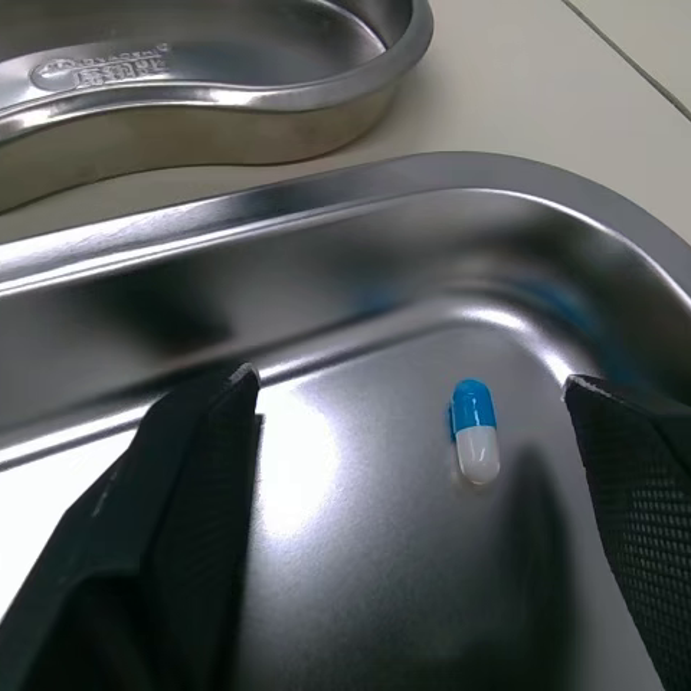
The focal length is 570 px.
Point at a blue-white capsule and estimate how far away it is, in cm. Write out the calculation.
Position in the image: (471, 406)
Endpoints: (466, 380), (483, 482)
Size in the image = √((483 − 466)² + (482 − 380)²) = 103 px
True size ≈ 2.0 cm
Distance = focal length × true size ÷ size in the image = 570 × 2.0 ÷ 103 = 11.1 cm
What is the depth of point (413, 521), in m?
0.10
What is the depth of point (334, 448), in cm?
10.4
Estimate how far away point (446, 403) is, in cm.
11.1
